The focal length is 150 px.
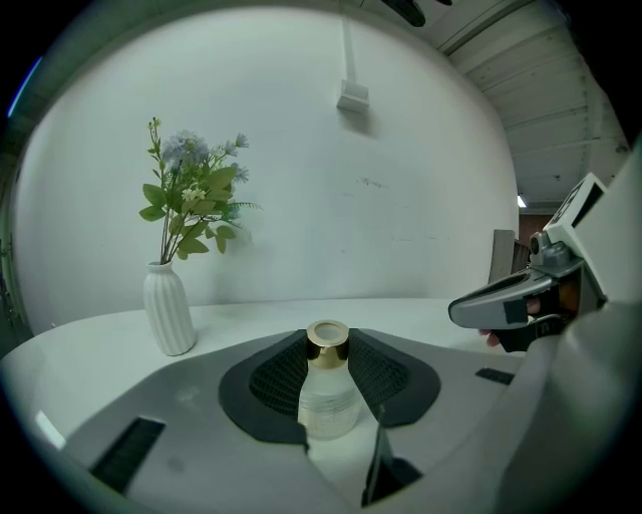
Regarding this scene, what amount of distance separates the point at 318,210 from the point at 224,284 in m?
0.276

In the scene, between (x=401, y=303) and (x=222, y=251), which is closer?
(x=222, y=251)

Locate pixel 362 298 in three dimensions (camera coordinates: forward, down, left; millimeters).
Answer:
(400, 116, -108)

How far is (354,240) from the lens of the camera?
37.5 centimetres

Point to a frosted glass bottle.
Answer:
[328,393]

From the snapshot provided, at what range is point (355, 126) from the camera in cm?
33.9

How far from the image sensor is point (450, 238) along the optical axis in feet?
1.580

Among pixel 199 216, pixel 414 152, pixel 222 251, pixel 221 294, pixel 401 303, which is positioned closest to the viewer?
pixel 199 216

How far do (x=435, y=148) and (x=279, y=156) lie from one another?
1.863 feet

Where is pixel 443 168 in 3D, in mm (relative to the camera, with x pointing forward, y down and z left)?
(439, -337, -461)

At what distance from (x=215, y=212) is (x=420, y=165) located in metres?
0.582

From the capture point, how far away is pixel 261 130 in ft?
0.923

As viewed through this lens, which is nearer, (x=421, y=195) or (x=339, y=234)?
(x=339, y=234)

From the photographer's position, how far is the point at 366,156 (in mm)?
358

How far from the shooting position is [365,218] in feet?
1.235

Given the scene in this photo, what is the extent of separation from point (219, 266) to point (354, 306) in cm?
32.1

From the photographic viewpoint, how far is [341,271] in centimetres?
37.5

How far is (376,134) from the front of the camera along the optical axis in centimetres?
35.7
